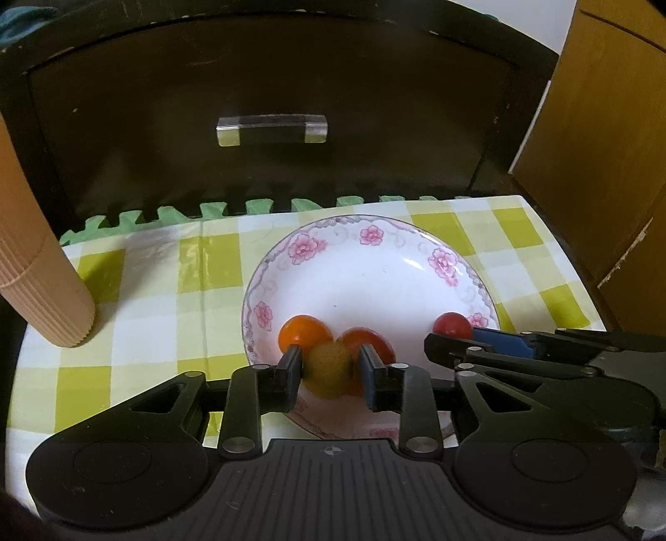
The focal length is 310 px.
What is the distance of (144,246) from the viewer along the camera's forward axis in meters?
0.249

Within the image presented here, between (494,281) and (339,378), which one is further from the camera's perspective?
(494,281)

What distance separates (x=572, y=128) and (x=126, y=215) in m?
0.937

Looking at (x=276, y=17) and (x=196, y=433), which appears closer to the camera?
(x=196, y=433)

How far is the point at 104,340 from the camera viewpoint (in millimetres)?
194

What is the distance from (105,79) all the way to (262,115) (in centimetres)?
14.6

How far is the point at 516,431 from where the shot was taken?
5.8cm

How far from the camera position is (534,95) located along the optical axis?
0.767 feet

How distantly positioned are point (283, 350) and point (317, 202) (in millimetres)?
182

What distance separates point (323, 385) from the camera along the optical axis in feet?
0.470

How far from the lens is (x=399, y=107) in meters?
0.245

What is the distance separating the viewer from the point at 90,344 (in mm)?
189

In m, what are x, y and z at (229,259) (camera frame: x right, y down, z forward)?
(-0.087, -0.019, 0.255)

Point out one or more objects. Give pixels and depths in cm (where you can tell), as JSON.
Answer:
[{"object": "small red tomato", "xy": [451, 324], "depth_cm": 18.7}, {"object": "wooden door", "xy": [604, 145]}, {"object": "small brown-yellow round fruit", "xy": [328, 368], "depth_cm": 14.3}, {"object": "larger red tomato", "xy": [372, 338]}, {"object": "ribbed peach-coloured cylinder", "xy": [37, 282]}, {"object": "drawer handle", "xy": [271, 129], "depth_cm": 22.7}]

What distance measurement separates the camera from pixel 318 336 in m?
0.184

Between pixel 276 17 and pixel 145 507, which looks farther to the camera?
pixel 276 17

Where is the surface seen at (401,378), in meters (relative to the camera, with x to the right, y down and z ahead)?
(0.025, 0.035, 0.108)

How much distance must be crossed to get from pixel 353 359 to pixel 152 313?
0.542 feet
